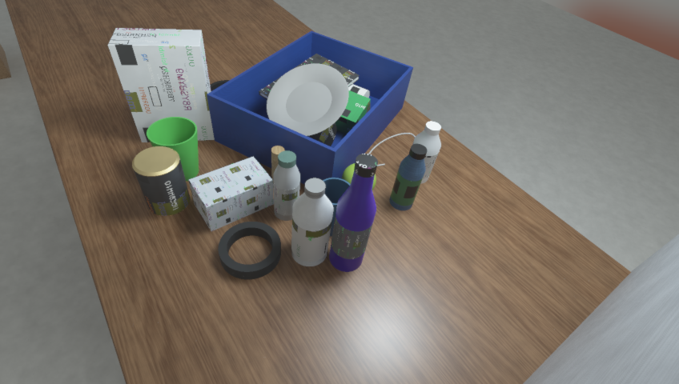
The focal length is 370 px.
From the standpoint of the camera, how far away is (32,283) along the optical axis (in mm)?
1411

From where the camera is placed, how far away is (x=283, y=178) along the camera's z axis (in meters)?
0.631

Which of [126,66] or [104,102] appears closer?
[126,66]

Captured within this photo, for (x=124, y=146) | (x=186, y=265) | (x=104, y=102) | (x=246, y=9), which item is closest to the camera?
(x=186, y=265)

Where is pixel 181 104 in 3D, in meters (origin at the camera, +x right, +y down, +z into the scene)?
(-0.323, -0.179, 0.763)

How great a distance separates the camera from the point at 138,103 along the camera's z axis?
74.4 centimetres

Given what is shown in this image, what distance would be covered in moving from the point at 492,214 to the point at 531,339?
0.866ft

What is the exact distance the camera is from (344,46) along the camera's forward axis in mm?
981

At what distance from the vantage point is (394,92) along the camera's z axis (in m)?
0.870

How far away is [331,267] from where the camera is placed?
2.125 feet

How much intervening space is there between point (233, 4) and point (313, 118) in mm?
868

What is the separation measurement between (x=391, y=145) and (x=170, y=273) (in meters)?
0.554

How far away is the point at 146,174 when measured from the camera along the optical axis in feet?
1.984

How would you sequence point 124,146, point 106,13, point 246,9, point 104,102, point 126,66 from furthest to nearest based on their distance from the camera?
1. point 246,9
2. point 106,13
3. point 104,102
4. point 124,146
5. point 126,66

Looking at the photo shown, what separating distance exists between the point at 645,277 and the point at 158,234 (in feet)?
2.448

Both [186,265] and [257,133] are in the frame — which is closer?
[186,265]

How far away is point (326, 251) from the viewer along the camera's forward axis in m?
0.643

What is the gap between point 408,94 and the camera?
8.679 ft

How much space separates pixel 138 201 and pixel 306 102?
1.253 ft

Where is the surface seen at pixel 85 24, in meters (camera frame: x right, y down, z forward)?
(-0.779, -0.514, 1.144)

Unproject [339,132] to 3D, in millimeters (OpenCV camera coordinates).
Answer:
(1, -145, 908)

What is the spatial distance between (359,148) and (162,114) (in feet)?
1.363
